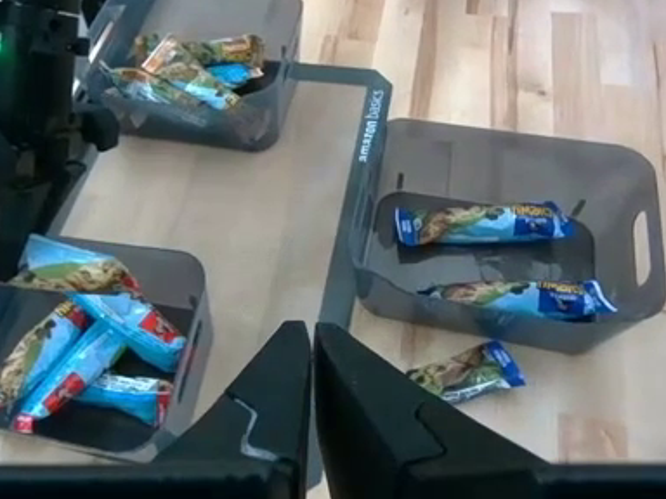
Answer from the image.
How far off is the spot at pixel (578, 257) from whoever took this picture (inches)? Its depth is about 18.4 inches.
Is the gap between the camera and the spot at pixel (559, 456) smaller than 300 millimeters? No
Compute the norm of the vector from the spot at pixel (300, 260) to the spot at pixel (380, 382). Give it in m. Around 0.390 meters, point to point.
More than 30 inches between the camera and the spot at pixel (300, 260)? No
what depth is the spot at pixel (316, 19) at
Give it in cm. Around 62.4 centimeters.
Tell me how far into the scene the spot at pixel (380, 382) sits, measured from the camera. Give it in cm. 8.0 centimeters from the camera.
